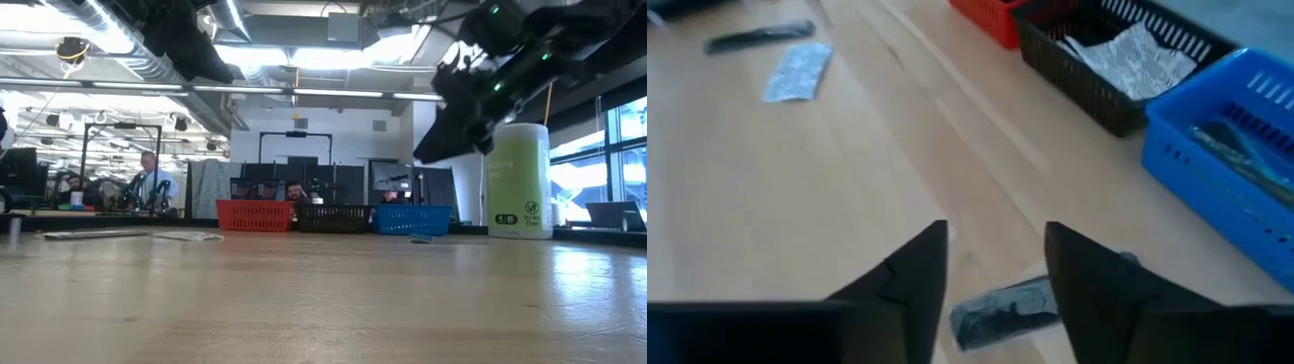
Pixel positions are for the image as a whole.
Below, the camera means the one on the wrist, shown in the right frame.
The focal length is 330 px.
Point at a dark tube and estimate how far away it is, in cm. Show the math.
Position in the image: (758, 37)
Edge pixels: (704, 47), (815, 27)
Apparent size = √((815 − 704)² + (47 − 27)²) = 113 px
Actual size ≈ 13.3 cm
Depth = focal length × actual size ÷ apparent size = 330 × 13.3 ÷ 113 = 38.8 cm
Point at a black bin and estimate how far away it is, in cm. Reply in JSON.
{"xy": [1114, 62], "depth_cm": 30.7}
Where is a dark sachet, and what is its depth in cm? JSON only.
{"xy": [1003, 305], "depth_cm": 20.7}
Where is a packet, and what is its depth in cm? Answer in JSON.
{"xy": [798, 70], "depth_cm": 35.1}
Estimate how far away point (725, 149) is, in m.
0.30
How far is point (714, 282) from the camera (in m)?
0.23
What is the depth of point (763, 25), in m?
0.41
